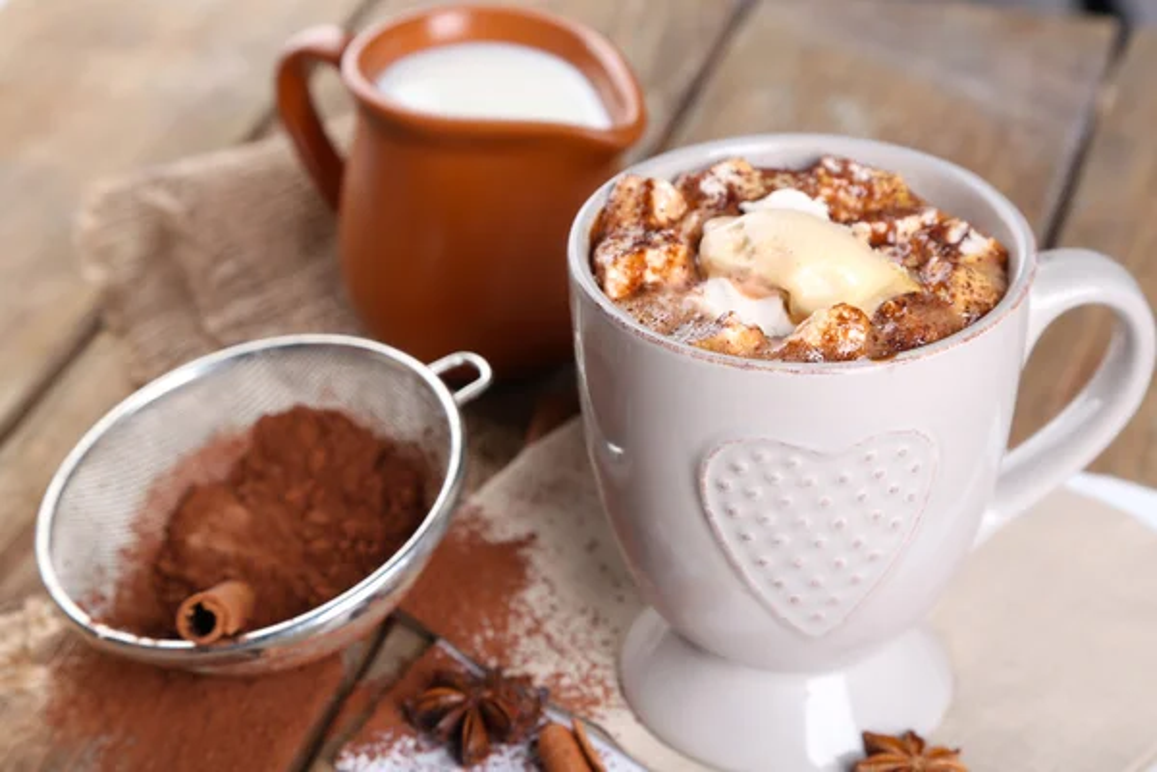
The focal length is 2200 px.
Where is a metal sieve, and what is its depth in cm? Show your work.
Pixel: (226, 408)
Edges: (41, 570), (488, 381)
Size in pixels = sqrt((488 - 41)^2 + (570 - 381)^2) = 485 px
Real size ≈ 10.4 cm
Distance from the camera = focal length * real size / size in pixels = 2200 * 10.4 / 485 = 47.2 cm
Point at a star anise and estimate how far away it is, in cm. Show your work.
Pixel: (477, 711)
Edges: (409, 713), (540, 709)
Size in pixels = sqrt((540 - 409)^2 + (713 - 709)^2) = 131 px
Real size ≈ 2.5 cm
Distance from the camera = focal length * real size / size in pixels = 2200 * 2.5 / 131 = 42.0 cm
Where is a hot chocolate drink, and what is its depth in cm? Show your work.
Pixel: (795, 261)
Edges: (591, 242), (1007, 276)
Size in pixels = sqrt((1007 - 591)^2 + (276 - 242)^2) = 417 px
Real size ≈ 7.4 cm
Distance from the camera = focal length * real size / size in pixels = 2200 * 7.4 / 417 = 39.0 cm
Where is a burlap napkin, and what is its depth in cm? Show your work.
Pixel: (213, 255)
Edges: (89, 276), (334, 232)
Size in pixels = sqrt((334 - 89)^2 + (276 - 232)^2) = 249 px
Real size ≈ 6.3 cm
Distance from the camera = focal length * real size / size in pixels = 2200 * 6.3 / 249 = 55.7 cm
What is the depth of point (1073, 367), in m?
0.50
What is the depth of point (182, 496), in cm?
47.5
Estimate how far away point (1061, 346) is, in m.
0.51
